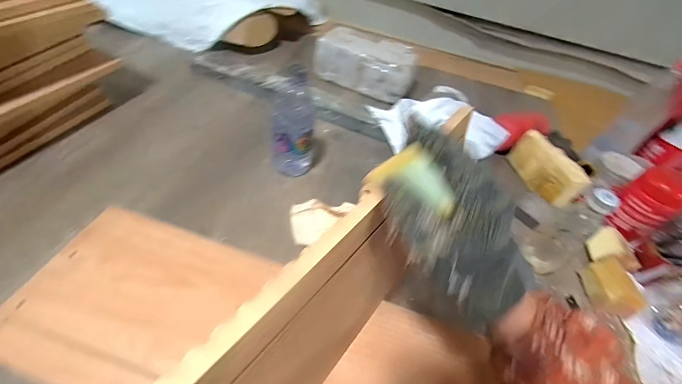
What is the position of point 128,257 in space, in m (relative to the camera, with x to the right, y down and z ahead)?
(-0.250, 0.077, 0.391)

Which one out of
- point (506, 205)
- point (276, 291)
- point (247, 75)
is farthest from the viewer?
point (247, 75)

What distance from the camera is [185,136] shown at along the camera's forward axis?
0.621 m

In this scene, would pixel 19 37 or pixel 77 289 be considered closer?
pixel 77 289

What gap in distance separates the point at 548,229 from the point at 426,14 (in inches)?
31.90

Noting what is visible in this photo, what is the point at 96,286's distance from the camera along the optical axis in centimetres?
36.4

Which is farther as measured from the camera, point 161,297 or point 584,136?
point 584,136

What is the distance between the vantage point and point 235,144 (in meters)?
0.618

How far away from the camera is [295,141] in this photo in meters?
0.540

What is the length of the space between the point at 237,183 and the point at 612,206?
547 millimetres

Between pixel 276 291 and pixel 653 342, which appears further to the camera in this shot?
pixel 653 342

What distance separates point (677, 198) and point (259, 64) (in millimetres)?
843

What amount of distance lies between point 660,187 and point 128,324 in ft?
2.581

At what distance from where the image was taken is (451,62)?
1.056 metres

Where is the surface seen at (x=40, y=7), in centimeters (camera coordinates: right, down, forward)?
(-43.4, -26.6, 48.1)

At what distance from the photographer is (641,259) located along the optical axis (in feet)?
1.820

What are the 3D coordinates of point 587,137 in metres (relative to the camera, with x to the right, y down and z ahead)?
(0.677, -0.151, 0.916)

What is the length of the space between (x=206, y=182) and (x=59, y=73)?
308 mm

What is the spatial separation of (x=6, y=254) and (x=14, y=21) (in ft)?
1.041

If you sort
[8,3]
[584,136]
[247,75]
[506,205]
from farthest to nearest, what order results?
[584,136], [247,75], [8,3], [506,205]

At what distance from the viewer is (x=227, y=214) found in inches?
20.73

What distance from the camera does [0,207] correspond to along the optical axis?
1.547 ft

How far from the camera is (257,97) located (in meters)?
0.710
